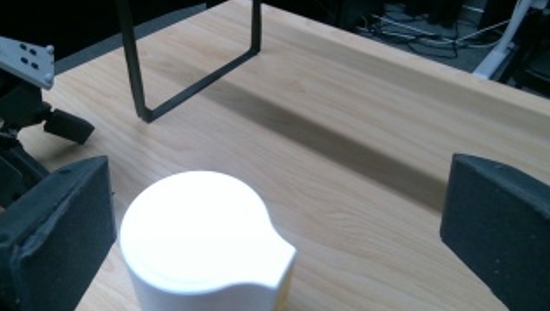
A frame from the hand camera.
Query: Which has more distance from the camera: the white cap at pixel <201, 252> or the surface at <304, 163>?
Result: My answer is the surface at <304, 163>.
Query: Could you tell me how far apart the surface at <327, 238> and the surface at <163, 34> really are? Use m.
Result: roughly 0.388m
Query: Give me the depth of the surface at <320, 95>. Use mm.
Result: That's 443mm.
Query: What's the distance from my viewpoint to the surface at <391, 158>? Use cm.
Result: Roughly 37.4cm.
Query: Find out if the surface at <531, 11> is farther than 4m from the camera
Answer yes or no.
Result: No
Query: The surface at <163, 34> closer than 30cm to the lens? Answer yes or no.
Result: No
